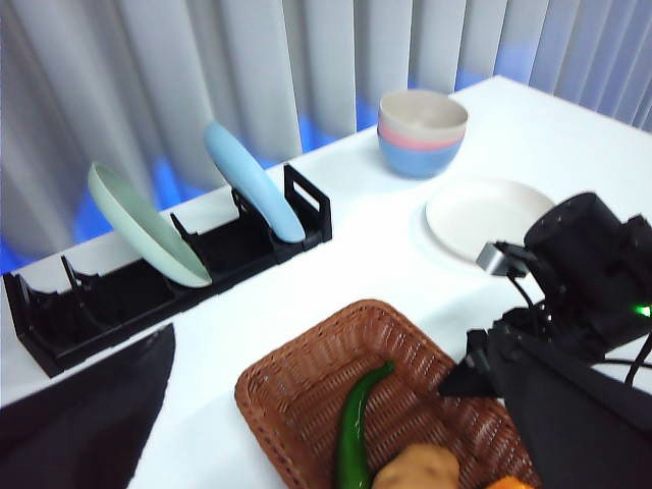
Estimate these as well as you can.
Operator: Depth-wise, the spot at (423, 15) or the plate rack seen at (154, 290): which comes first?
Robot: The plate rack seen at (154, 290)
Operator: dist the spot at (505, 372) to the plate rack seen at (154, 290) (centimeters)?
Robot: Approximately 57.0 cm
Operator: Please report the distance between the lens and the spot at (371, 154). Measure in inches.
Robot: Approximately 35.6 in
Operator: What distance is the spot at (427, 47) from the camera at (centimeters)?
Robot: Approximately 98.8 cm
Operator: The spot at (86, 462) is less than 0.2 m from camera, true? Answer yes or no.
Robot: Yes
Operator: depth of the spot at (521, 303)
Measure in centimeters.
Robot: Approximately 60.8 cm
